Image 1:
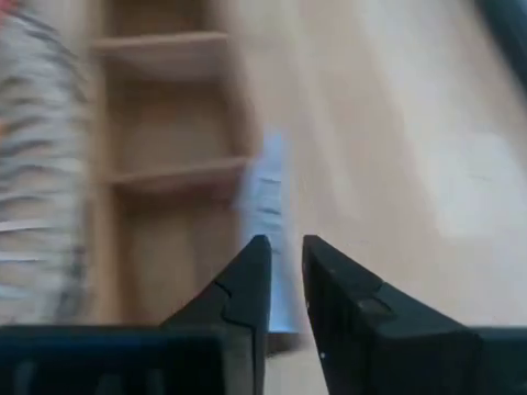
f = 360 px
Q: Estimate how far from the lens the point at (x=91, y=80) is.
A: 21.8 cm
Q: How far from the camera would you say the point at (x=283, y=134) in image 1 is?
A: 22.4 cm
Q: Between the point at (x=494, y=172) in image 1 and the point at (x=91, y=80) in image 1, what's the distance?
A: 26.4 cm
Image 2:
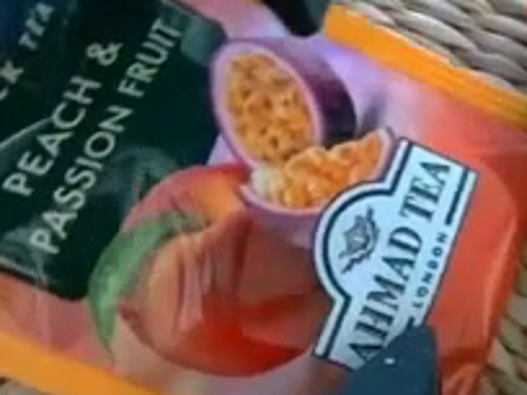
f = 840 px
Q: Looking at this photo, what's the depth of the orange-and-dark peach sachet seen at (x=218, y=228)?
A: 10.4 cm
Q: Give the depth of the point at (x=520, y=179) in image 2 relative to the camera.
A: 11.1 cm
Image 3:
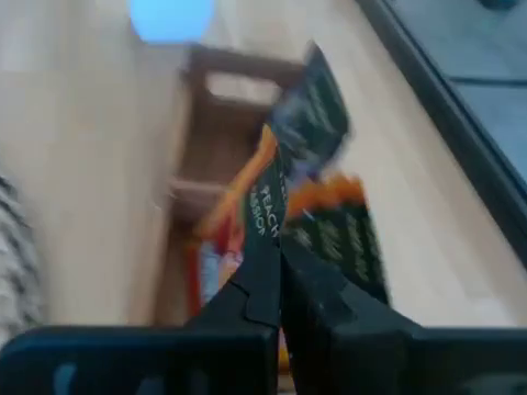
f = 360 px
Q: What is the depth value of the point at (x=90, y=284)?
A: 16.8 cm
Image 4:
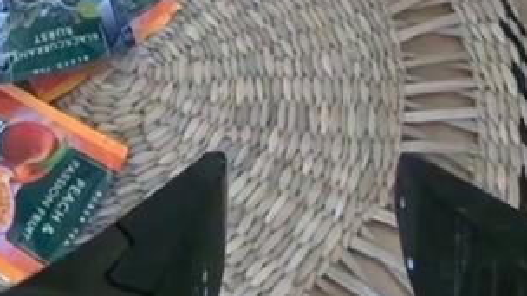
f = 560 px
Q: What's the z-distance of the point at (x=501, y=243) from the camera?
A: 7.4 cm
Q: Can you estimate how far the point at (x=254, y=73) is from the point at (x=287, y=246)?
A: 7.9 cm
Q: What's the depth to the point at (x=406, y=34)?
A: 26.6 cm
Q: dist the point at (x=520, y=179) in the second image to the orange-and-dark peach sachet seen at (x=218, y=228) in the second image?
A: 4.2 cm
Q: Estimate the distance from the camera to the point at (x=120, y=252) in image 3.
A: 18.1 cm
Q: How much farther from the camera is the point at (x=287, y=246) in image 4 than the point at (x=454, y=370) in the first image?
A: 18.2 cm
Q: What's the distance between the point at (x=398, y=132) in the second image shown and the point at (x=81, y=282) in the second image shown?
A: 4.4 cm
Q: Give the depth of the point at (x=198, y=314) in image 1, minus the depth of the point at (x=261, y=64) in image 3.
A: -13.1 cm
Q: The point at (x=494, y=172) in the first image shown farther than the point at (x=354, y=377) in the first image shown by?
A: 16.6 cm
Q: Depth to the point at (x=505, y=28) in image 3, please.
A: 258.4 cm
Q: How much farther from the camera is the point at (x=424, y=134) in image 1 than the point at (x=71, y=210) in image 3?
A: 5.3 cm
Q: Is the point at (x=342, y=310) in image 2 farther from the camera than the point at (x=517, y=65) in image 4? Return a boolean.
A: false
